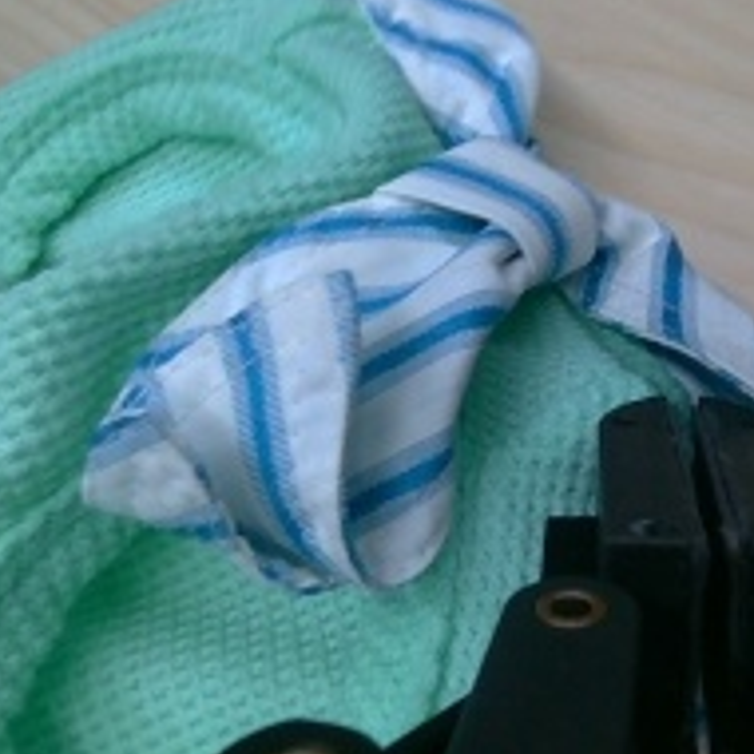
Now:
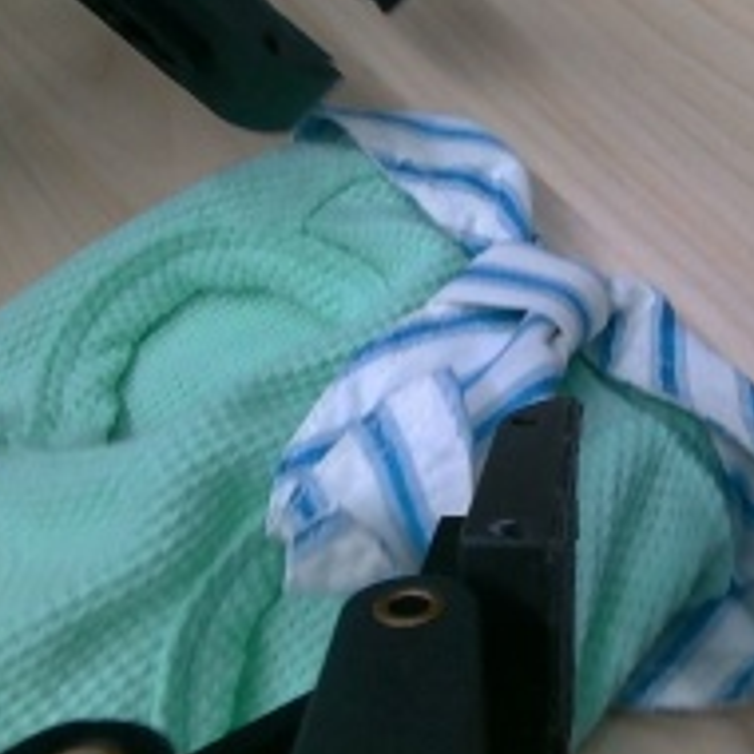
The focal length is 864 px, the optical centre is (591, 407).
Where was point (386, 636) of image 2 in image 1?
on the gripper
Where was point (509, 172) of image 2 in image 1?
moved
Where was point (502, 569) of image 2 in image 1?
on the gripper
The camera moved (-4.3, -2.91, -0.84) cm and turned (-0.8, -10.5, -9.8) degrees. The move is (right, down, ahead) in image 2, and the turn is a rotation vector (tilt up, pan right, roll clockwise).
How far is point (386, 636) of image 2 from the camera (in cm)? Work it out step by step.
Same point in image 1: it moves with the camera, so can't triangulate
Depth: about 6.6 cm
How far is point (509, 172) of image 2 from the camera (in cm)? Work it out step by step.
Same point in image 1: it moved, so can't triangulate
Depth: about 16.1 cm
